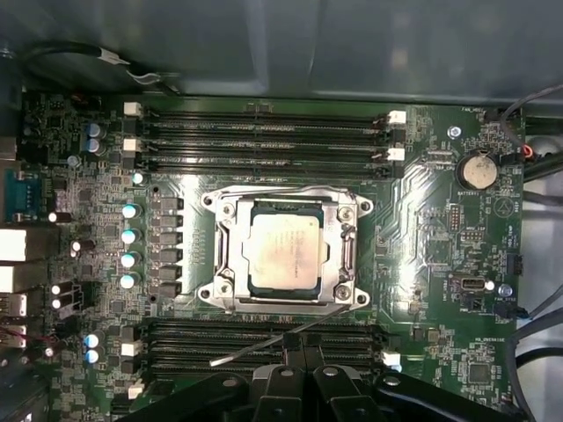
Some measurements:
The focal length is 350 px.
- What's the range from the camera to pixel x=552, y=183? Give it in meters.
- Approx. 0.226 m.
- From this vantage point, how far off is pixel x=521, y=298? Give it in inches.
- Approx. 8.8 in.
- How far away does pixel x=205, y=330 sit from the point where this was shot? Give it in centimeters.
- Approx. 20.8 cm.
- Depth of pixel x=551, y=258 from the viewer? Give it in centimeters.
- Approx. 22.4 cm.
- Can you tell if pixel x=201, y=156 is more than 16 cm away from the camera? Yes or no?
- Yes.
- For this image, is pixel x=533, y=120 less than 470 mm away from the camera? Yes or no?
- Yes.
